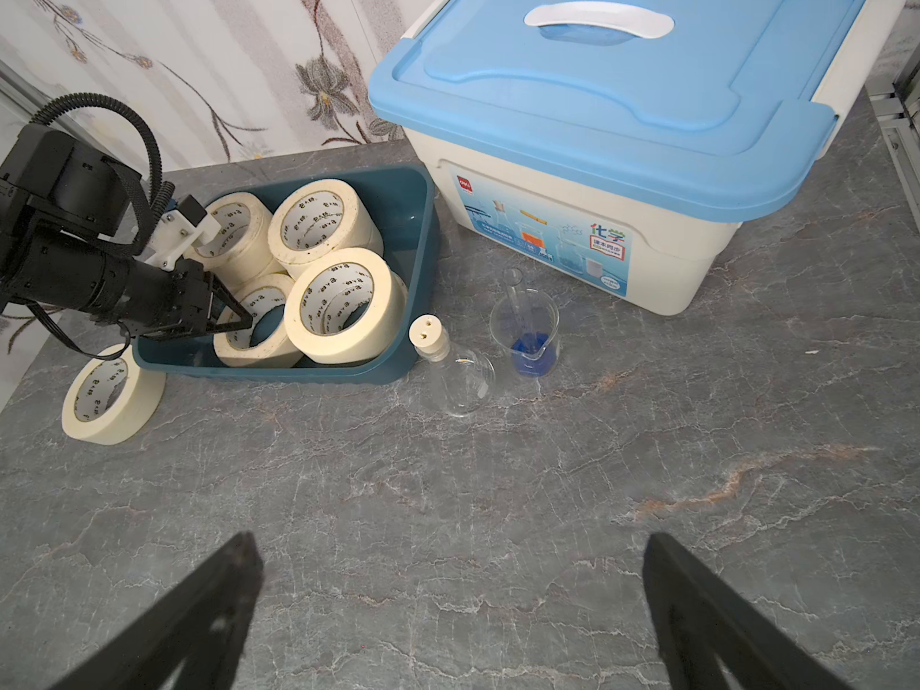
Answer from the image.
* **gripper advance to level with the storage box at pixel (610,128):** 21.0 centimeters
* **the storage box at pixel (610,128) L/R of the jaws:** right
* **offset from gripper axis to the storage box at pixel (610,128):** 9.9 centimeters to the right / 8.6 centimeters up
